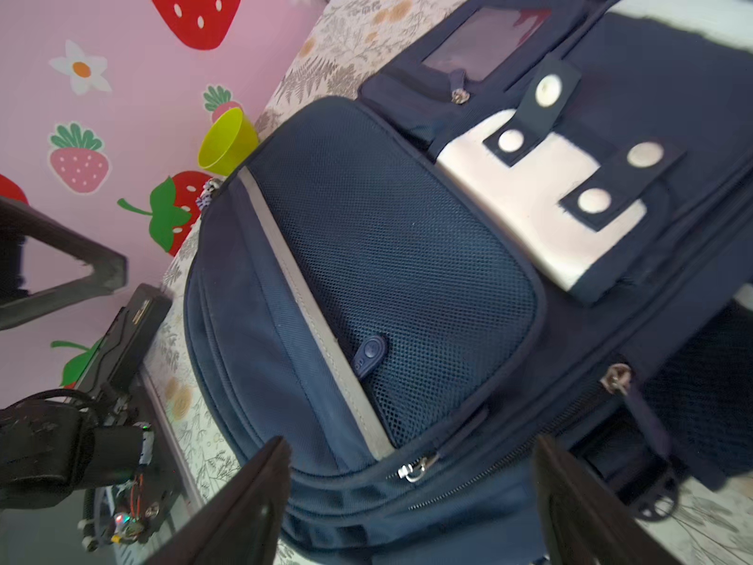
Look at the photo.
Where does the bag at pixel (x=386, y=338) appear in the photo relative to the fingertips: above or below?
Above.
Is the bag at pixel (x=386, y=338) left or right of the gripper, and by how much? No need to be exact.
Left by 0.01 m.
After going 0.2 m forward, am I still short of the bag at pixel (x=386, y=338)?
No.
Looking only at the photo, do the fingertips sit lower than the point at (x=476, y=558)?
No.
